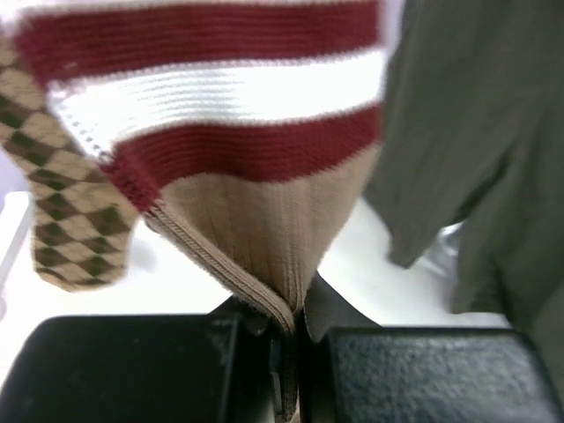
Is there an argyle sock in this image? Return JSON.
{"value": true}
If I'm looking through this camera, how far away is point (547, 159)? Measure in metres. Return JSON.
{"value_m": 0.316}
Tell me how far into the scene point (384, 214) sits, measured from the camera. Measure in metres. Return JSON.
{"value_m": 0.520}
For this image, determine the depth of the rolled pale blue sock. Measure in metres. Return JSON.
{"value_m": null}
